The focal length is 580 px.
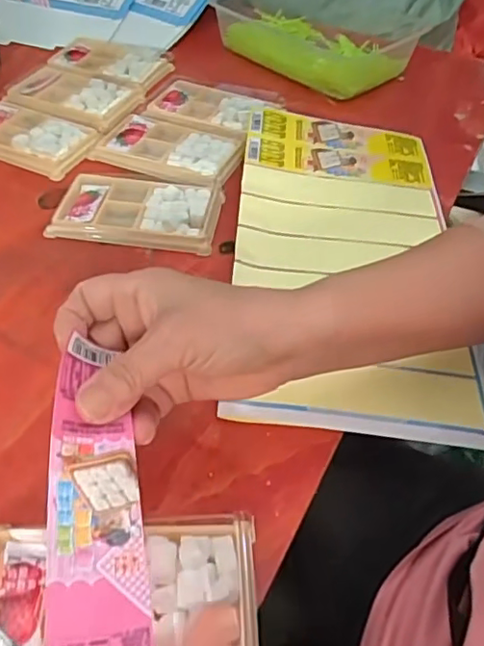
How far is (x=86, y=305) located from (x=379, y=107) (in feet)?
1.443

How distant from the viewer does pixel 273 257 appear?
0.447 m

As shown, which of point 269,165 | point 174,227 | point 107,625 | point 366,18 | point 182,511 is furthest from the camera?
point 366,18

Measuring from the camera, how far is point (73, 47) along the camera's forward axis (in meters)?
0.655

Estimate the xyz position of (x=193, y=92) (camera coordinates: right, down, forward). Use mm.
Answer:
(-53, -249, 604)

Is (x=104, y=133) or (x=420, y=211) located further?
(x=104, y=133)

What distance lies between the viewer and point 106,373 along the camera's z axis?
267 mm

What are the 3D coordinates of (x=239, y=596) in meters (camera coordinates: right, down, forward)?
(-0.002, 0.129, 0.287)

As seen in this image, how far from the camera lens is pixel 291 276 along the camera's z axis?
0.441 meters

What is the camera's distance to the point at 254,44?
25.40 inches

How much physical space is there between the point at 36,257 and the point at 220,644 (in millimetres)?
306

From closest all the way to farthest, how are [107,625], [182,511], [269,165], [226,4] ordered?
[107,625] < [182,511] < [269,165] < [226,4]

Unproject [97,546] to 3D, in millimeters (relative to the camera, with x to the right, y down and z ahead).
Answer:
(-57, 87, 231)

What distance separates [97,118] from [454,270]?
15.63 inches

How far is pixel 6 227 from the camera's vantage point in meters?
0.471

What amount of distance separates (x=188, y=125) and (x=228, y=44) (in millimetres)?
189

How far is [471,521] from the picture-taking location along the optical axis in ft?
1.178

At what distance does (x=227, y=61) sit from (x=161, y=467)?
0.500 metres

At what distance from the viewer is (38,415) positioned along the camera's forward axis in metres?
0.357

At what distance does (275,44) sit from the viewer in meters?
0.640

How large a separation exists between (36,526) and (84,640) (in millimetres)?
116

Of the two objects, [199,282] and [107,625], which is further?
[199,282]

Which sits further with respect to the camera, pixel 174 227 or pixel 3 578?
pixel 174 227
